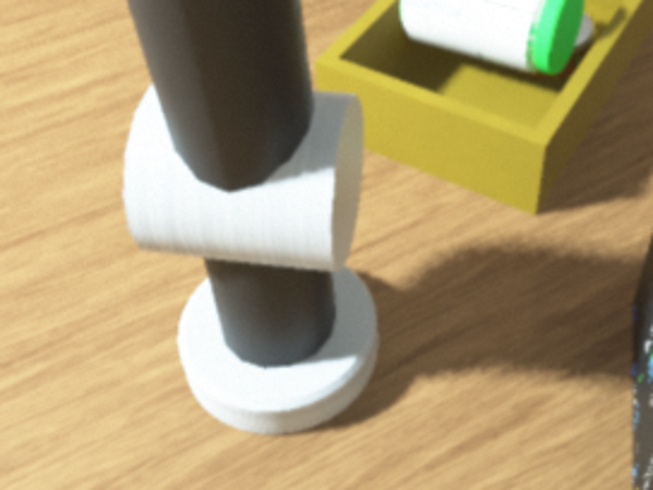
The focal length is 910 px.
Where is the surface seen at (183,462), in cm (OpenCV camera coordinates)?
(-8.6, 13.2, 59.1)

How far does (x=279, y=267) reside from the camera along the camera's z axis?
51.4 cm

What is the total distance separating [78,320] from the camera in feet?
2.19

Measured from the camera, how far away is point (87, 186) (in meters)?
0.75

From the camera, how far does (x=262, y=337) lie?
0.56 meters

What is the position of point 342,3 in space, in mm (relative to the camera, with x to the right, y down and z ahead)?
(16, -243, 901)

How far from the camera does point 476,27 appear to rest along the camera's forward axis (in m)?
0.72

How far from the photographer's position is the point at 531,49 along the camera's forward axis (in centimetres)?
71.1

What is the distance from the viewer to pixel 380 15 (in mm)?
760

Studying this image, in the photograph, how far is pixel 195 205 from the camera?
0.47 metres

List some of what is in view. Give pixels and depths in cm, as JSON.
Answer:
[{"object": "jar", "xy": [493, 8], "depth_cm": 70.9}]
